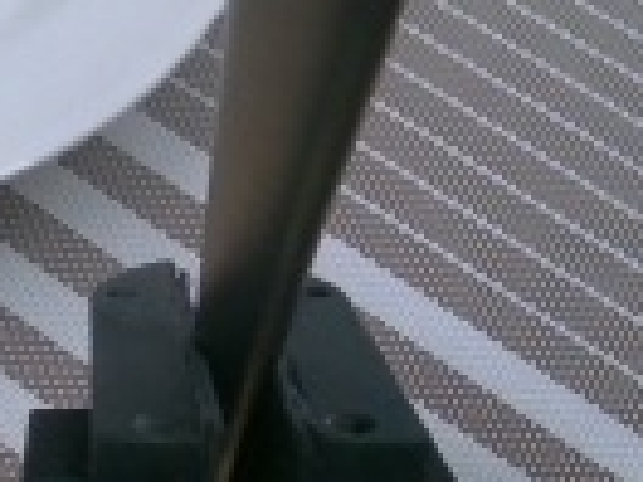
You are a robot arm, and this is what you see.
[request] What's the range from the camera to the striped placemat @ (x=548, y=148)?
(A) 0.26m
(B) 0.14m
(C) 0.08m
(D) 0.04m
[reply] (A) 0.26m
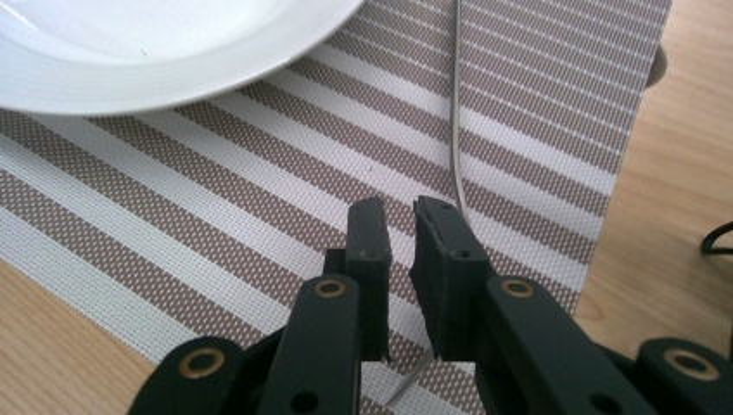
[request] What's the range from the camera to pixel (x=199, y=220)?
(A) 0.15m
(B) 0.07m
[reply] (A) 0.15m
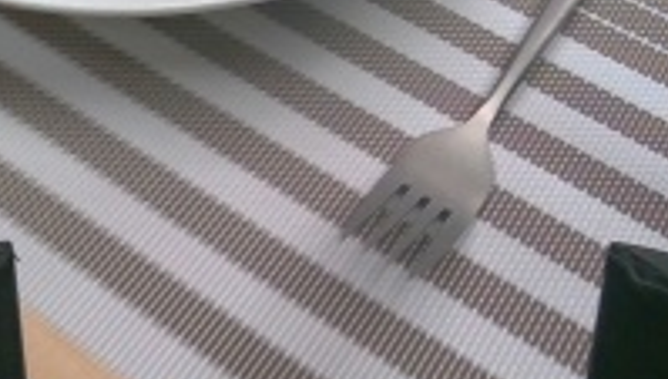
[request] What's the range from the camera to the matte silver metal fork @ (x=505, y=75)?
(A) 0.43m
(B) 0.21m
[reply] (B) 0.21m
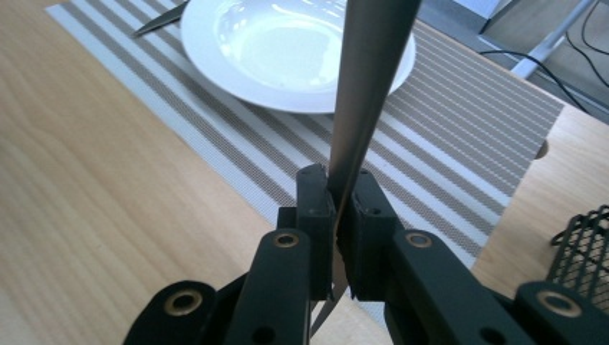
[request] What's the range from the camera to the metal fork @ (x=369, y=74)?
(A) 0.09m
(B) 0.05m
[reply] (B) 0.05m
